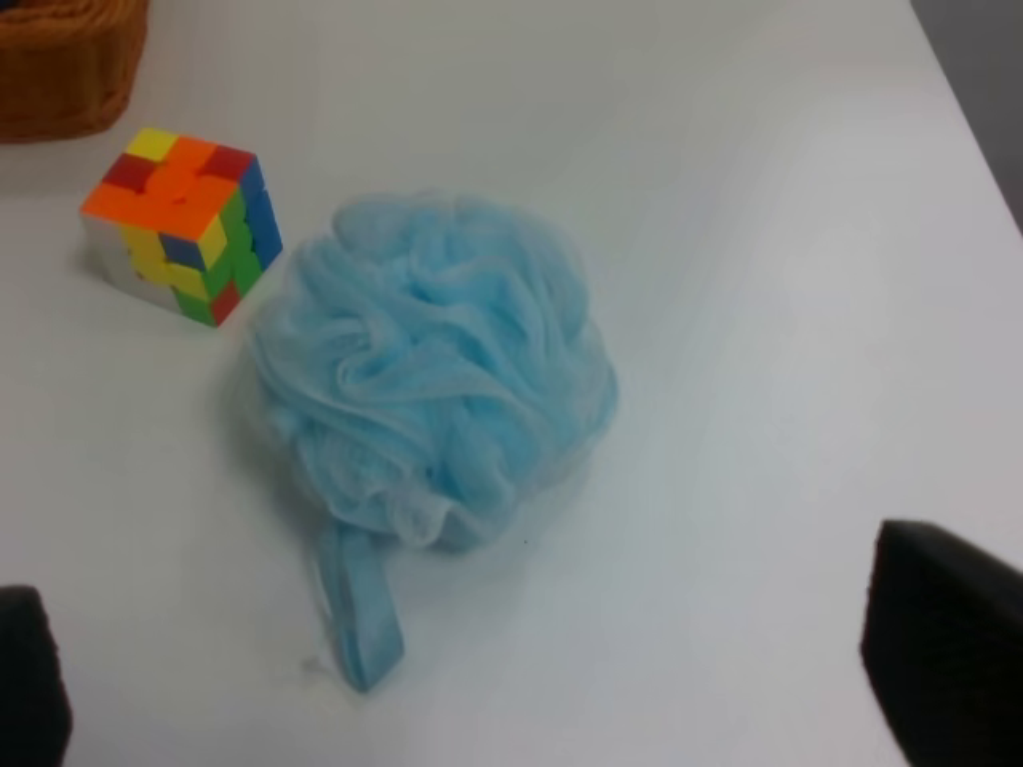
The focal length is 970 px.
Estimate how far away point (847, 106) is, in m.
0.469
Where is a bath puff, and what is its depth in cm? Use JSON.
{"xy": [432, 366], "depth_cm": 28.8}
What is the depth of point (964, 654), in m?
0.096
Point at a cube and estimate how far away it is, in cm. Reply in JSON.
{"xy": [183, 222], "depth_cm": 34.8}
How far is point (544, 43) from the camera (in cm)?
50.5
